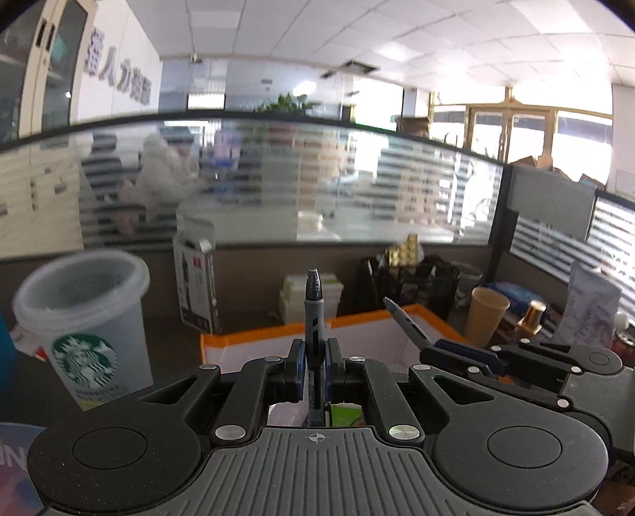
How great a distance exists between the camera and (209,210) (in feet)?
1.460

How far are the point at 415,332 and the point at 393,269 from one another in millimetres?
342

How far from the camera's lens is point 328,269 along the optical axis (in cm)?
54.3

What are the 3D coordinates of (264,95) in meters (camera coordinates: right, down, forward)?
(-0.914, -3.033, 4.331)

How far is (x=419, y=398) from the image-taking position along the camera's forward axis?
8.0 cm

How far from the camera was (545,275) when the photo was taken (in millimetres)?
538

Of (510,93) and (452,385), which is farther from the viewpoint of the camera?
(510,93)

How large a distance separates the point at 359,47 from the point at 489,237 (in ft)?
12.780

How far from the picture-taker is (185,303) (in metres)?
0.451

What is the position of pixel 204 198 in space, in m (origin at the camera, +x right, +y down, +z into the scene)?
(-0.179, -0.119, 0.434)

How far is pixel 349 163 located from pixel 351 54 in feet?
14.150

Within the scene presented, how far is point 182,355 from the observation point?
39.7 centimetres

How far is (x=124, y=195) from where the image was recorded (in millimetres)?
385

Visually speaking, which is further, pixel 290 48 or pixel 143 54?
pixel 290 48

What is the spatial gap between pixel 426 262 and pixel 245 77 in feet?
16.128

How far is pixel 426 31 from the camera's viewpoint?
7.509ft

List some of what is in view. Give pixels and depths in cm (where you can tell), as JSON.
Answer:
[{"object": "dark pen", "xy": [314, 317], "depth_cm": 11.8}, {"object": "orange-rimmed tray", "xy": [357, 321], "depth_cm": 35.8}, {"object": "opened white carton", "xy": [197, 289], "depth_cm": 42.4}, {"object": "translucent plastic cup", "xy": [85, 329], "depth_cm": 19.4}, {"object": "striped glass partition", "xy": [318, 178]}]

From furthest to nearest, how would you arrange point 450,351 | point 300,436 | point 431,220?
point 431,220 > point 450,351 > point 300,436
